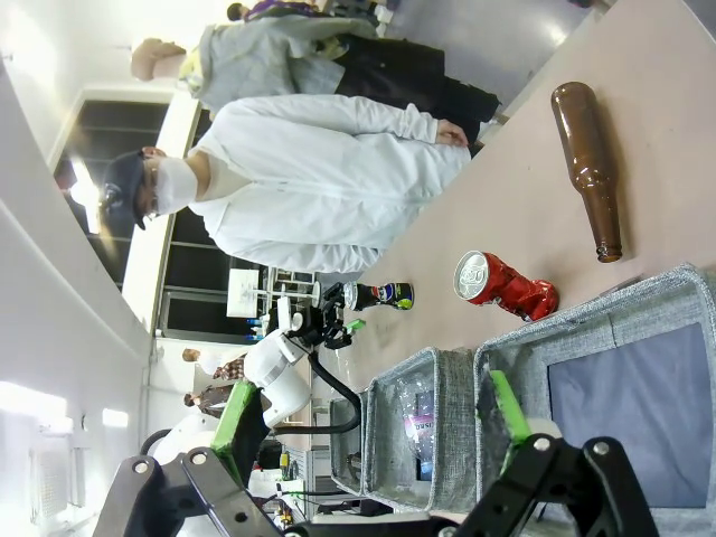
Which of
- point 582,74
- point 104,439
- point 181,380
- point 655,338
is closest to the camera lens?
point 655,338

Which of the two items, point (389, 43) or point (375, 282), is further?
point (389, 43)

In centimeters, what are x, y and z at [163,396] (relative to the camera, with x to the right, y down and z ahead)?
(-272.6, 165.8, 506.6)

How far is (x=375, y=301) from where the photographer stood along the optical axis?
0.801 metres

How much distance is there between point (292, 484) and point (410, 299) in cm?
186.0

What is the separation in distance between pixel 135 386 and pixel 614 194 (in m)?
5.376

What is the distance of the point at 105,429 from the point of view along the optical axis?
325.1 centimetres

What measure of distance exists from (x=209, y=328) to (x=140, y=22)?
4.406 metres

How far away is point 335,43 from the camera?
1.223 m

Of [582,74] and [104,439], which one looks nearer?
[582,74]

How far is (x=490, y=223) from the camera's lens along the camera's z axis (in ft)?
1.874

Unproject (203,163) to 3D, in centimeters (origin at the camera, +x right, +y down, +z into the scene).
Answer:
(-36.7, -26.8, 88.4)

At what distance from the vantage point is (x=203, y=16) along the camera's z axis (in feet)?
12.552

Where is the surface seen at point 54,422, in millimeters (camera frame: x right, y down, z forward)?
(-2219, 1051, 2228)

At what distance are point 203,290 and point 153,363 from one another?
4.586ft

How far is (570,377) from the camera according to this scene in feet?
1.266

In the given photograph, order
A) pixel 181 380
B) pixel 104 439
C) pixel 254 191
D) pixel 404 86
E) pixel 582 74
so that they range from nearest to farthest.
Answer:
1. pixel 582 74
2. pixel 254 191
3. pixel 404 86
4. pixel 104 439
5. pixel 181 380

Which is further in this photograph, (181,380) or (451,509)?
(181,380)

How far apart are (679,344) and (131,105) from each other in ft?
23.650

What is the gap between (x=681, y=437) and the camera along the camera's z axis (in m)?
0.243

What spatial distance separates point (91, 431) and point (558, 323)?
12.641 ft

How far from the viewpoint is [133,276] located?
5387 millimetres

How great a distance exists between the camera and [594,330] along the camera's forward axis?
1.168 ft
